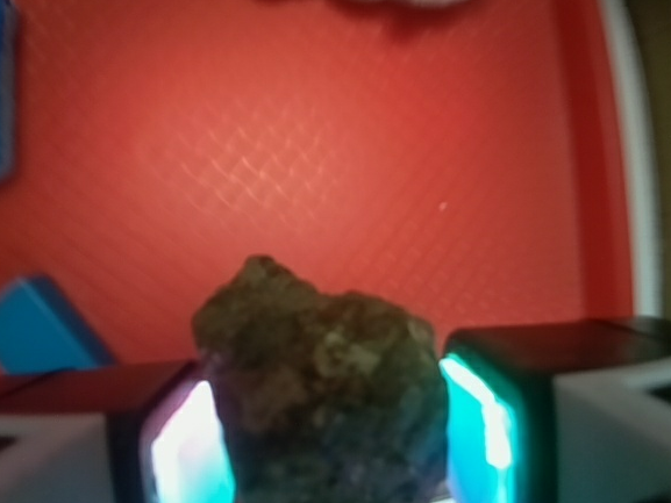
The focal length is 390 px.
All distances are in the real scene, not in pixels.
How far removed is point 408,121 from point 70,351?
0.164 meters

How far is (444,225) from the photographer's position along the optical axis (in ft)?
0.568

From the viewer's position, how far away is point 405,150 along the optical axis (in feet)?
0.552

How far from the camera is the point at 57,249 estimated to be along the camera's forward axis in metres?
0.143

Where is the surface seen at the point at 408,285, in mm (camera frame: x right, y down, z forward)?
(33, 15, 171)

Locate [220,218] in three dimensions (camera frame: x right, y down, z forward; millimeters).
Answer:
(-47, -13, 155)

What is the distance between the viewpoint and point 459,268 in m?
0.175

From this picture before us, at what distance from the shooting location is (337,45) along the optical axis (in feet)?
0.527

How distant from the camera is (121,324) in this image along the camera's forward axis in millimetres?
149

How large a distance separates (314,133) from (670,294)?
206 mm

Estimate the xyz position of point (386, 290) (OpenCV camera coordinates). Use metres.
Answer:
(0.022, 0.017, 0.169)

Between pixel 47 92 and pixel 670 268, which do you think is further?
pixel 670 268

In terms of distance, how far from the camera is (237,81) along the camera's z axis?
0.154 meters

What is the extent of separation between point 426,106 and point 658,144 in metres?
0.132

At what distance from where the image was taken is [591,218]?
0.595ft

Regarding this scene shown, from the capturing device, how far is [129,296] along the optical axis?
149 millimetres

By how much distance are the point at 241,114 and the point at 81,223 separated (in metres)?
0.076

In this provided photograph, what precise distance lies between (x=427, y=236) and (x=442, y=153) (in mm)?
38

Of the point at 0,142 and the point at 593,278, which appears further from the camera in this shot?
the point at 593,278

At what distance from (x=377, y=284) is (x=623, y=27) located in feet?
0.625
